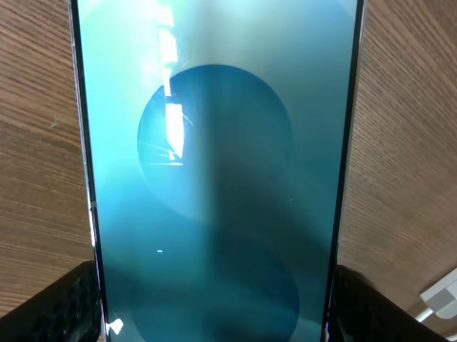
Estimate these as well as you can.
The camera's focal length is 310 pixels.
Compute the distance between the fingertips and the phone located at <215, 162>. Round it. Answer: roughly 4 centimetres
